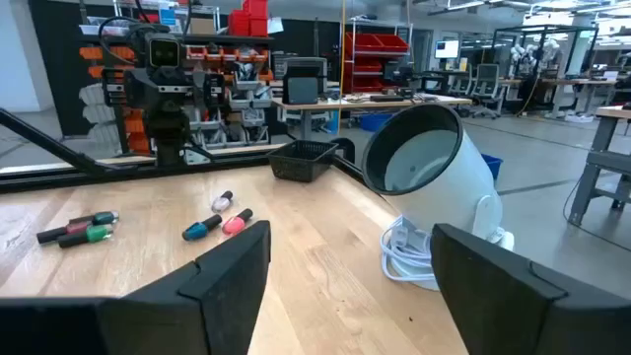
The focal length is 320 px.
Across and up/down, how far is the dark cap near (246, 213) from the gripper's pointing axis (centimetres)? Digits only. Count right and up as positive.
[-12.0, -16.7]
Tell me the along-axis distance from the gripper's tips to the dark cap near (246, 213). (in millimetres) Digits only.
350
